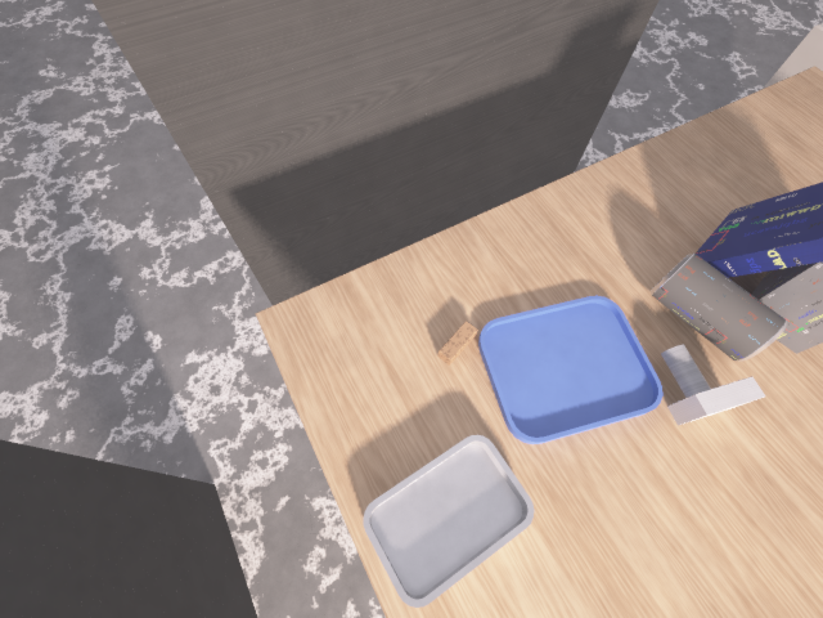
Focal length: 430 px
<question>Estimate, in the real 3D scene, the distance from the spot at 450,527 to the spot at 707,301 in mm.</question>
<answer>370 mm.</answer>
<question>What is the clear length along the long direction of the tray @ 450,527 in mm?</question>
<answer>136 mm.</answer>
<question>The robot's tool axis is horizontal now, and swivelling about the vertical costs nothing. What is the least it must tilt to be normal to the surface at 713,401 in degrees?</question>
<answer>90°.</answer>
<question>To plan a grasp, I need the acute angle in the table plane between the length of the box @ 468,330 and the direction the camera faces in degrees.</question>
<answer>39°.</answer>
